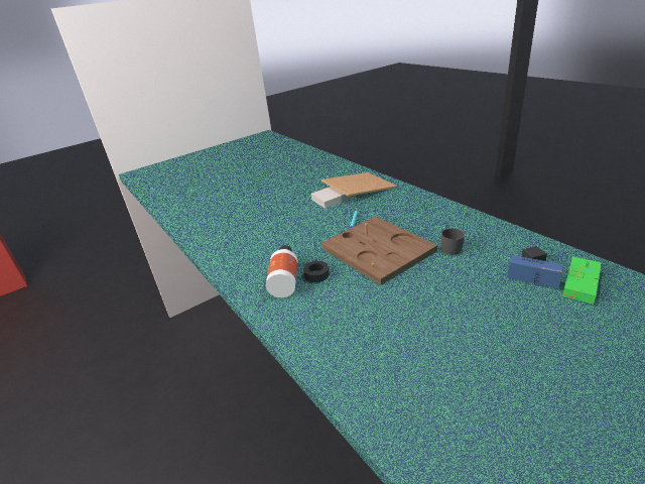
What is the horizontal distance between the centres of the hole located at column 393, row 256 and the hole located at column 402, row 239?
about 3 inches

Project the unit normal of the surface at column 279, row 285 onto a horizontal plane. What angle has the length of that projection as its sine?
about 90 degrees

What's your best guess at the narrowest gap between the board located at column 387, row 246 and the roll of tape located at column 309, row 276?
about 2 inches

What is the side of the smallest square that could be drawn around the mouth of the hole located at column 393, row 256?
about 1 inch

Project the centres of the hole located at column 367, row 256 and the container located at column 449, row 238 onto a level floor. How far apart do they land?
about 7 inches

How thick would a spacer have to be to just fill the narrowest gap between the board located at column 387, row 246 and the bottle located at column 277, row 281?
about 3 inches

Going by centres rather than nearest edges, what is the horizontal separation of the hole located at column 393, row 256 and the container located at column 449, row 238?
about 5 inches

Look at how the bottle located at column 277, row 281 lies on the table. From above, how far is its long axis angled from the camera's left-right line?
about 90 degrees

